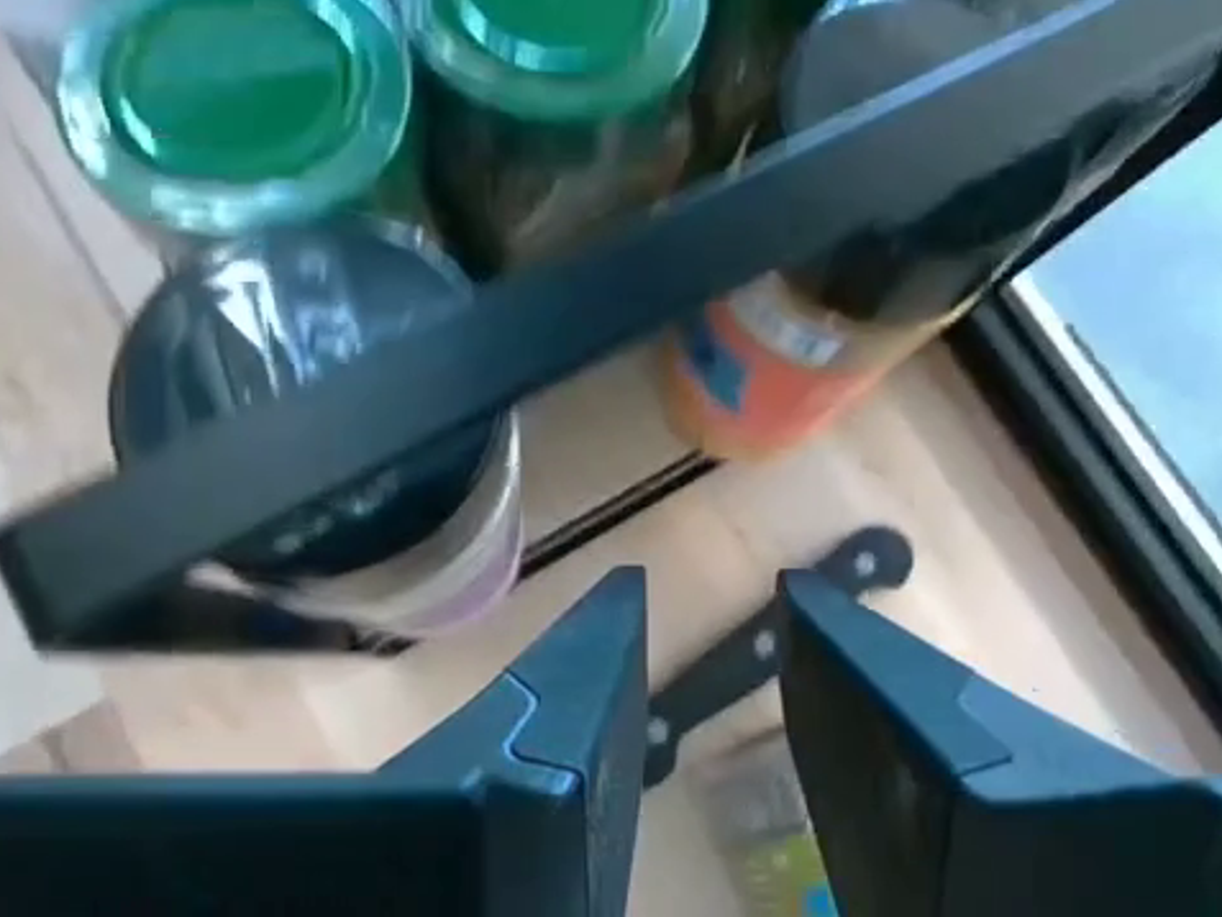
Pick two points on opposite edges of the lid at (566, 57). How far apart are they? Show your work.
Physical size ~ 3.7 cm
Edges: (423, 57), (692, 57)
Size in pixels = 692 - 423 = 269 px
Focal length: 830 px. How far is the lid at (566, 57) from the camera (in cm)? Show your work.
Distance from the camera = focal length * physical size / size in pixels = 830 * 3.7 / 269 = 11.4 cm
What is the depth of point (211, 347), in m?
0.092
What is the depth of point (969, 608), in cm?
26.0
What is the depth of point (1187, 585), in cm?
25.6
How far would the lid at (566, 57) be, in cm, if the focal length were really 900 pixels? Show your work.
Distance from the camera = focal length * physical size / size in pixels = 900 * 3.7 / 269 = 12.4 cm
